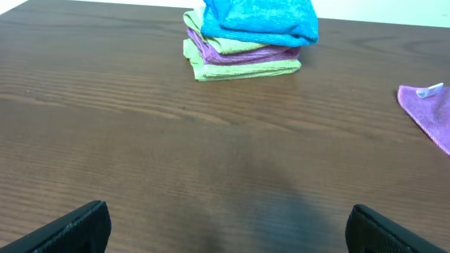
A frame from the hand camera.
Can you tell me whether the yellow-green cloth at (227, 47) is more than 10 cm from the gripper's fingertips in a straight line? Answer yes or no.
Yes.
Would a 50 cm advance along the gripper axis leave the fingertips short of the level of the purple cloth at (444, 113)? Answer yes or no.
No.
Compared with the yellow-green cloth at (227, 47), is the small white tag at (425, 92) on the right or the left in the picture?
Right.
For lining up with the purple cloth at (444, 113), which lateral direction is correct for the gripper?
Right.
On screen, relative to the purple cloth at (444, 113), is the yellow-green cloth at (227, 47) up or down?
Up.
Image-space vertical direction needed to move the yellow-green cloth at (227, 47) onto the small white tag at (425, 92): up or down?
Down.
